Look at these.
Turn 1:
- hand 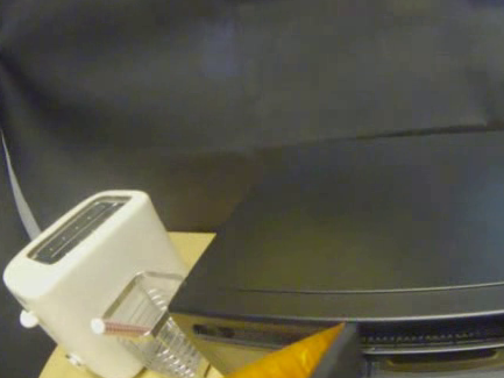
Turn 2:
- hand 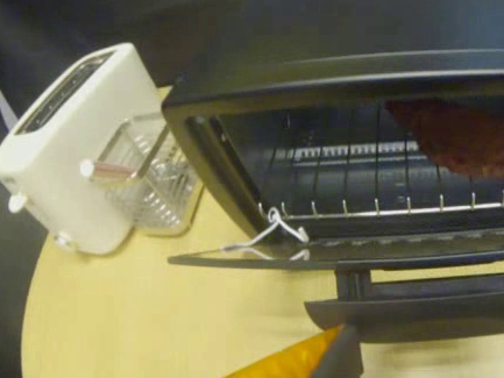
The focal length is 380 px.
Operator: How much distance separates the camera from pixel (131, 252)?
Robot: 41.6 cm
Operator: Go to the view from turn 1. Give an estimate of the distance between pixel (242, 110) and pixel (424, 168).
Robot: 29.8 cm
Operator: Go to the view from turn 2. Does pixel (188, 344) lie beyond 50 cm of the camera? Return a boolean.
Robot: false
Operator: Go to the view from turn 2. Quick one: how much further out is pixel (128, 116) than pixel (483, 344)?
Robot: 21.7 cm
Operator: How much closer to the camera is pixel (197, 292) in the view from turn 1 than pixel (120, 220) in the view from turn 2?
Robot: 22.1 cm
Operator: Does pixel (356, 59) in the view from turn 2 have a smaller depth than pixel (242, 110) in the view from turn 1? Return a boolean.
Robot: true
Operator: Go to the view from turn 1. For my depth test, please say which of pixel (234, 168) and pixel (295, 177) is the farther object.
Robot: pixel (234, 168)
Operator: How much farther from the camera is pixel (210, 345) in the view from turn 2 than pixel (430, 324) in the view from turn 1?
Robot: 16.4 cm
